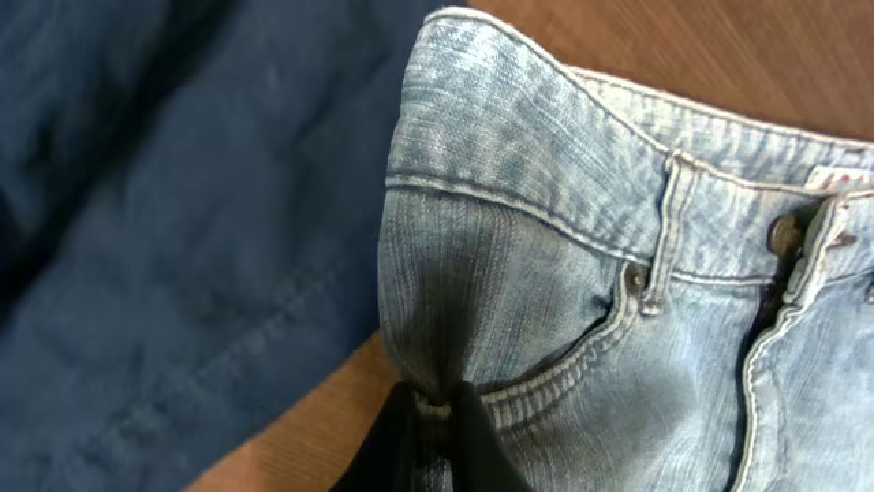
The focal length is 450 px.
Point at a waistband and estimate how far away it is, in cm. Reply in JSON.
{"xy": [529, 134], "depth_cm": 13.8}
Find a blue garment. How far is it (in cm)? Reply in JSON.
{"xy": [198, 114], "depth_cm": 10.3}
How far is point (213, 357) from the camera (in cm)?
11.8
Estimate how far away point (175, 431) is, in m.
0.12
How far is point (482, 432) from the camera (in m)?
0.07
